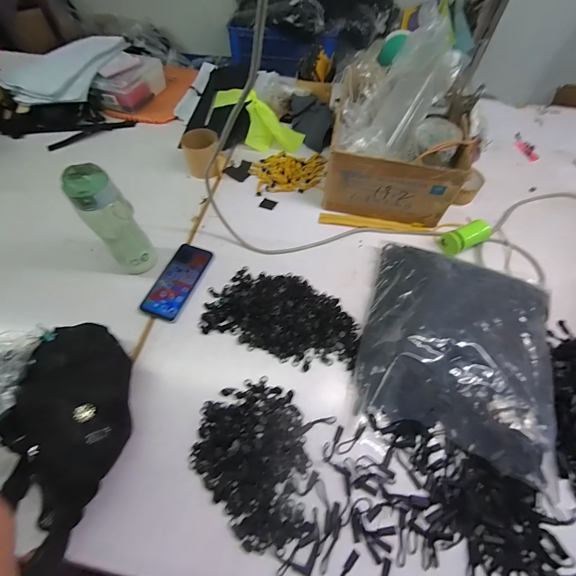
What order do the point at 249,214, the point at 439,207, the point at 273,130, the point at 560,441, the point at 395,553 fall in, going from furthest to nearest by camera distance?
1. the point at 273,130
2. the point at 249,214
3. the point at 439,207
4. the point at 560,441
5. the point at 395,553

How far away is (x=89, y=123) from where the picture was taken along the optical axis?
33.09 inches

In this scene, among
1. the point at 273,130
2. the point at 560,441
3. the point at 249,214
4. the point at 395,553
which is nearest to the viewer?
the point at 395,553

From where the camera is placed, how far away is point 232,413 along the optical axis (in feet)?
1.47

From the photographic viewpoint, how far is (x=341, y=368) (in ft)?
1.62

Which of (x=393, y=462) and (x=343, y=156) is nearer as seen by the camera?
(x=393, y=462)

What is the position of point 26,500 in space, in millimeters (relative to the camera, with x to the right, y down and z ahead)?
(-346, 281, 393)

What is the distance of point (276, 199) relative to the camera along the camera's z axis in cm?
69.4

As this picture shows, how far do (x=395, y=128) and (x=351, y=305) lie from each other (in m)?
0.35

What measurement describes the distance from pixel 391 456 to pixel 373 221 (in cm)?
46.3

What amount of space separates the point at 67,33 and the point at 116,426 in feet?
8.96

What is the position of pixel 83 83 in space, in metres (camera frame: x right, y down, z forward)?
(-0.556, -0.556, 0.808)

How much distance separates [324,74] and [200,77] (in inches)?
16.16

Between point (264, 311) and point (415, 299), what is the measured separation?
0.25m

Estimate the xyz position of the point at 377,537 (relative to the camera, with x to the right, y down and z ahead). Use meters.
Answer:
(0.114, 0.317, 0.377)

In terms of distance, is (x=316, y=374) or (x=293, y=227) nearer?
(x=316, y=374)

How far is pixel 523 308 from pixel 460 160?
30.5 cm

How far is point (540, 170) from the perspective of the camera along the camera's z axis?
2.477 ft

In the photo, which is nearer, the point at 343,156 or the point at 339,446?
the point at 339,446

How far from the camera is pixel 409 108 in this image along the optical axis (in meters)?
0.57

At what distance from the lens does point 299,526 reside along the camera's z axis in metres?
0.38

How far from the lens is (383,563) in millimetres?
364

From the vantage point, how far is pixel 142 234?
0.55 meters
